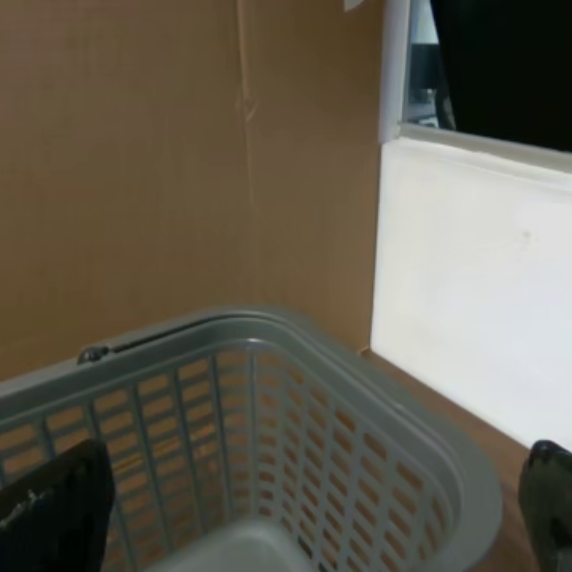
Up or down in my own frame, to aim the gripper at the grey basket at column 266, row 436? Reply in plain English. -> Move down.
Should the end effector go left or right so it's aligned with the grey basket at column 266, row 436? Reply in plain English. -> Pretty sure it's left.
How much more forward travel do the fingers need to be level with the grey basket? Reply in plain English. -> The grey basket: 31.3 centimetres.
